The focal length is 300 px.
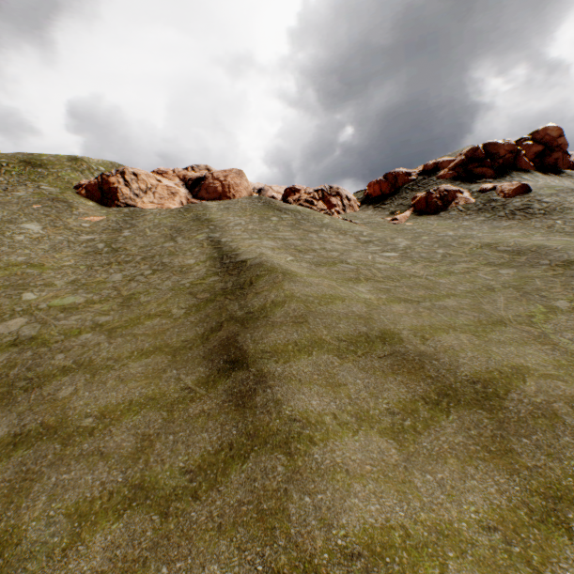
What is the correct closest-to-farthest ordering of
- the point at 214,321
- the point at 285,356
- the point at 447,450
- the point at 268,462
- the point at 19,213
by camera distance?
1. the point at 268,462
2. the point at 447,450
3. the point at 285,356
4. the point at 214,321
5. the point at 19,213

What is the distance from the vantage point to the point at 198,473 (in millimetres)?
7437

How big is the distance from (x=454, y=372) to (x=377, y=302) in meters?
5.54

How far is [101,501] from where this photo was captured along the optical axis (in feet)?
23.5

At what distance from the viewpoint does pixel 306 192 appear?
157 feet

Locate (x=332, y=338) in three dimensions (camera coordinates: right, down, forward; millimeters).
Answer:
(1775, 2038, 11786)

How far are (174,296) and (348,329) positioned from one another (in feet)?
34.0

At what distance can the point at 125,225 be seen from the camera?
32.1 m

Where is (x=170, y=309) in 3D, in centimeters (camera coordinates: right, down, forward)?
(-623, 122, 1605)

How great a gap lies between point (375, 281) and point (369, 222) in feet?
75.8

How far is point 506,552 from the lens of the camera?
18.9 ft

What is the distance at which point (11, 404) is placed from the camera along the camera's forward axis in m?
10.6

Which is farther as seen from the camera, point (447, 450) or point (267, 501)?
point (447, 450)

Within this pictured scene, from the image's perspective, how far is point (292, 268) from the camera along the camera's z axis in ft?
60.6

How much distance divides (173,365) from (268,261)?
28.4 ft

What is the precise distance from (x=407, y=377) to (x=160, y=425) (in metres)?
8.15

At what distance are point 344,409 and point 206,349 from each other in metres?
6.18

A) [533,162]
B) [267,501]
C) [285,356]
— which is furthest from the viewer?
[533,162]

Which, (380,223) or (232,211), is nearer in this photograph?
(232,211)

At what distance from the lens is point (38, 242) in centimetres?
2586

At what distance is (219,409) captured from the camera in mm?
9193

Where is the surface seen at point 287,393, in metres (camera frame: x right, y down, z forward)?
(0.03, 3.25, 9.15)

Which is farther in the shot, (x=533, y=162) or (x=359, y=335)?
(x=533, y=162)
